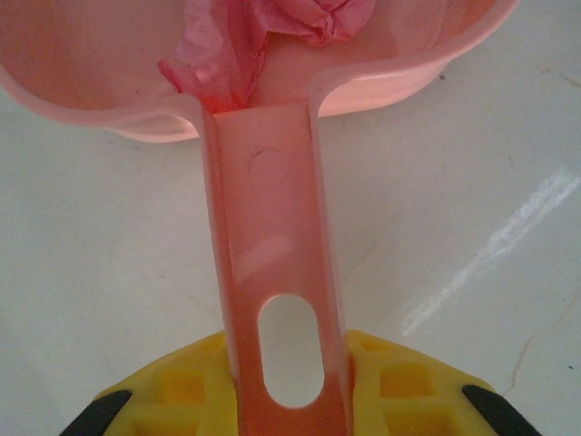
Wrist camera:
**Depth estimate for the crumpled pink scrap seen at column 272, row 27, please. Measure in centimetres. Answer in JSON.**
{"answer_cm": 10.1}

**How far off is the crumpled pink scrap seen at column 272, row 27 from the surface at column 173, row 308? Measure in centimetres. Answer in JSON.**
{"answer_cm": 9.8}

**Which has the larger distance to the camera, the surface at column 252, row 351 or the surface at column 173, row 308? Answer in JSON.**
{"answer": "surface at column 173, row 308"}

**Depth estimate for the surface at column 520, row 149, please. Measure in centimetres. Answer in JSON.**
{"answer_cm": 11.4}

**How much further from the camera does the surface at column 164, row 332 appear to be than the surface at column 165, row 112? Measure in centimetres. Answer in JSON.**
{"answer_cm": 5.5}

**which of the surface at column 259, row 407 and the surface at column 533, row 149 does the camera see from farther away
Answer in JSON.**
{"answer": "surface at column 533, row 149"}

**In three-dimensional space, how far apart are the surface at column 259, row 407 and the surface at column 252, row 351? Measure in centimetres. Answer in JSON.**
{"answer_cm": 1.1}

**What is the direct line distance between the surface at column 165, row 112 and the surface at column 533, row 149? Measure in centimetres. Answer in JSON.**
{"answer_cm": 11.1}

